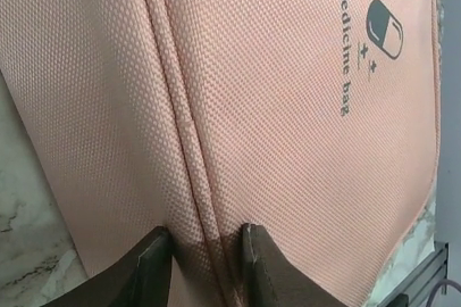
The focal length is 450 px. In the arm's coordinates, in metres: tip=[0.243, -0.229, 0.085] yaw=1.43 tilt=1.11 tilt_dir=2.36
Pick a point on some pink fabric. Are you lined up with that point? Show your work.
Pink fabric: pixel (218, 66)
Going straight down, the gripper lands at: (205, 235)
Error right in the picture: about -0.009 m, after correcting for the viewing angle (in raw pixels, the point is right of the landing spot)
Error up in the picture: about 0.052 m
Picture right, in the arm's axes = (cos(yaw), sin(yaw)) = (cos(1.43), sin(1.43)) = (0.140, 0.990)
Picture up, in the arm's axes = (-sin(yaw), cos(yaw)) = (-0.990, 0.140)
Move = error right * picture right + error up * picture up = -0.009 * (0.140, 0.990) + 0.052 * (-0.990, 0.140) = (-0.053, -0.002) m
Goal = tip + move = (0.243, -0.229) + (-0.053, -0.002) = (0.190, -0.231) m
Distance to move = sqrt((-0.053)^2 + (-0.002)^2) = 0.053 m
Lined up (within 0.02 m)? 0.053 >= 0.02, so no
